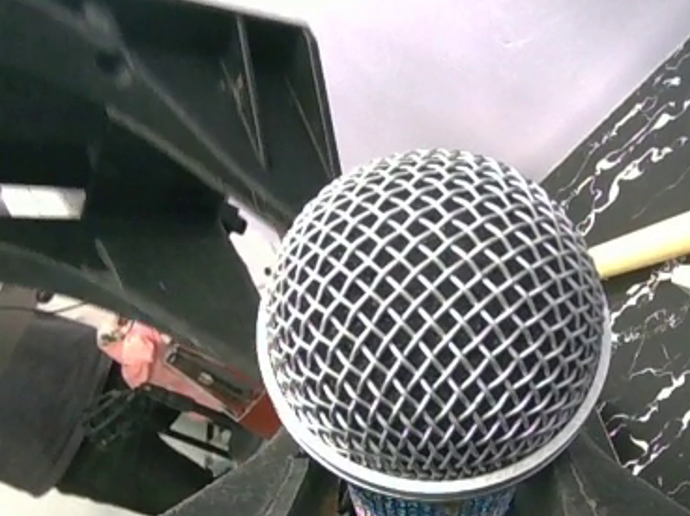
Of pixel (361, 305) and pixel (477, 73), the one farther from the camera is pixel (477, 73).
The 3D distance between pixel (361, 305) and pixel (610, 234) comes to six hundred seventy-four millimetres.
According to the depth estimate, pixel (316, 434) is one hundred two millimetres from the camera.
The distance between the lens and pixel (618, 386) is six hundred sixteen millimetres.
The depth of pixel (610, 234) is seven hundred fourteen millimetres.
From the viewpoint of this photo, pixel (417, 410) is ninety-three millimetres away.
